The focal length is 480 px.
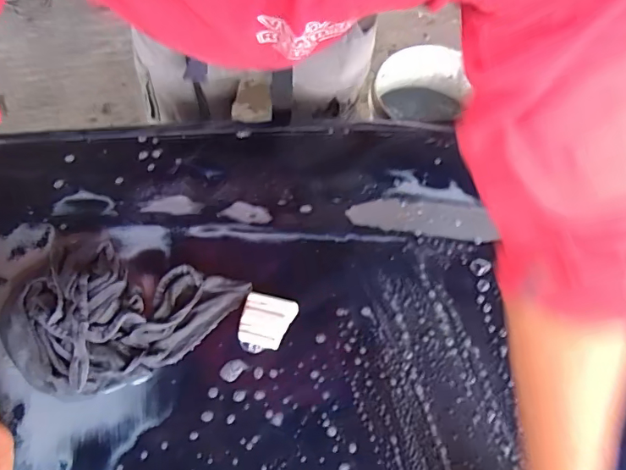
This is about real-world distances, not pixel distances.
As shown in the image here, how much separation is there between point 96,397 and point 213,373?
10.9cm

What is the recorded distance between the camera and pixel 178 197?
0.565 meters

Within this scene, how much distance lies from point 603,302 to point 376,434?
0.760ft

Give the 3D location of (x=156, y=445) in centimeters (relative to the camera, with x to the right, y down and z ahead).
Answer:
(-14.0, 18.8, 41.3)

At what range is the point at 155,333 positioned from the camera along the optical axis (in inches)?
17.65

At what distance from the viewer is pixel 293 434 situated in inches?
17.38

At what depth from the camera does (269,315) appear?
488 mm

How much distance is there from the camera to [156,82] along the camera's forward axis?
784 mm

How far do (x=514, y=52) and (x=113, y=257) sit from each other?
0.400m

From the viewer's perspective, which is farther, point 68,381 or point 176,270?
point 176,270

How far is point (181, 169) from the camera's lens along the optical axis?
1.961 ft

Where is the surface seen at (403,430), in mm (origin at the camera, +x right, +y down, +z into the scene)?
(84, 186, 466)

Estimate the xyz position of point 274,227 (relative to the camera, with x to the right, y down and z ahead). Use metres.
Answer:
(-0.047, -0.009, 0.567)

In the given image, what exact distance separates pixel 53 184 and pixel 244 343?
0.987ft

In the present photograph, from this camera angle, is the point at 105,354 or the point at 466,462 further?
the point at 466,462

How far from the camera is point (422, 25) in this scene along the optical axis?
259.4cm

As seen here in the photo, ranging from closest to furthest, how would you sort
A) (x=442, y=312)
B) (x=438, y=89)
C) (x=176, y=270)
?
(x=176, y=270) → (x=442, y=312) → (x=438, y=89)

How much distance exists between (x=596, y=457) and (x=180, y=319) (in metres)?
0.352

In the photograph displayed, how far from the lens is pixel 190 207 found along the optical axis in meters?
0.559

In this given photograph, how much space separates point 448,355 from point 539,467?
0.161m

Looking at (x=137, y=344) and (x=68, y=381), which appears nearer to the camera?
(x=68, y=381)

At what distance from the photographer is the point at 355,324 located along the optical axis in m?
0.515

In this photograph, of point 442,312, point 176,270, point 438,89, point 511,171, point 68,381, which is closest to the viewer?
point 511,171
